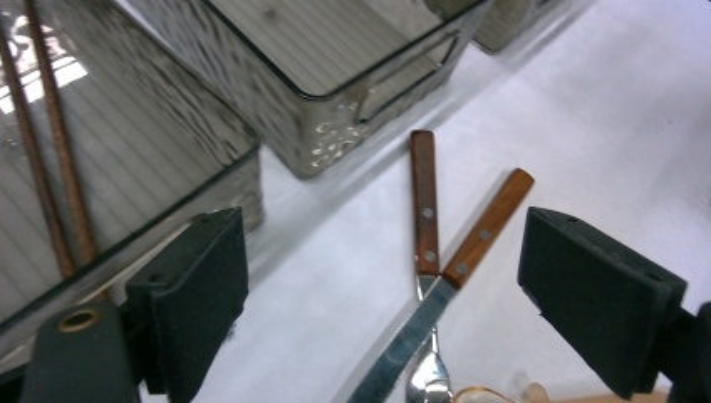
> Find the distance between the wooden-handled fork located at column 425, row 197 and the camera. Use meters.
approx. 0.222m
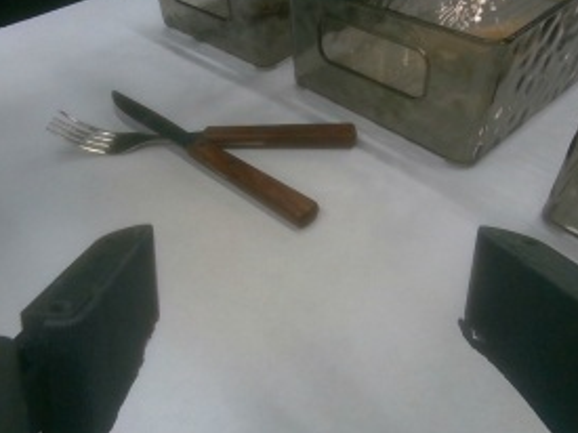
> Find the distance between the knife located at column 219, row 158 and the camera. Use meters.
approx. 0.274m
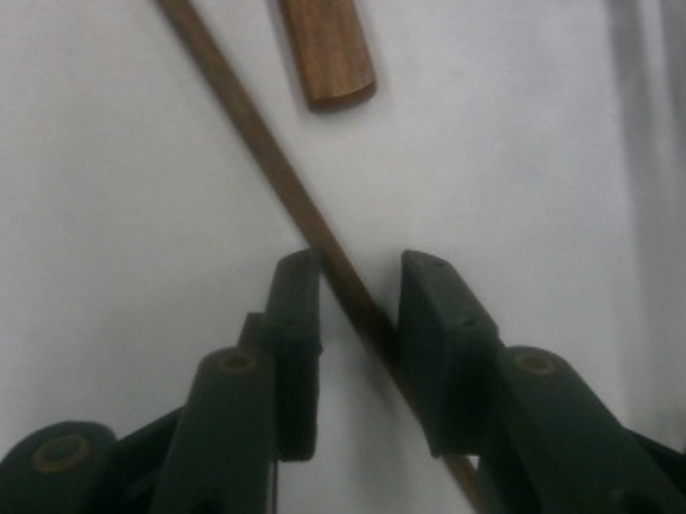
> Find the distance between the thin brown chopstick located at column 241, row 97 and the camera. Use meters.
approx. 0.106m
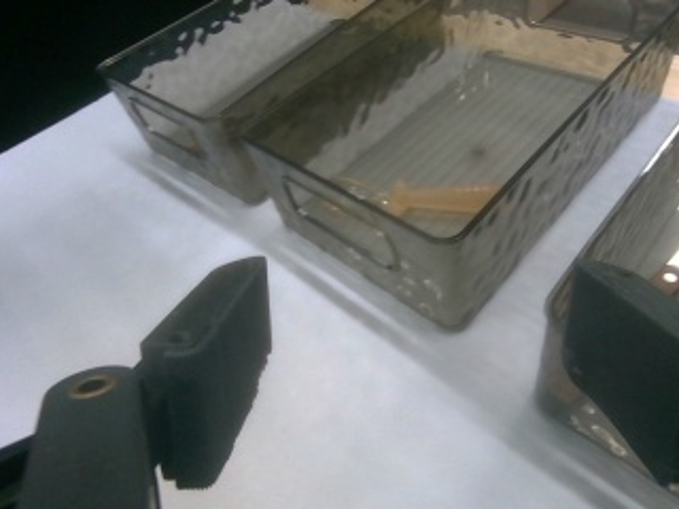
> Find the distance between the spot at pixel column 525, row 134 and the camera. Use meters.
approx. 0.325m
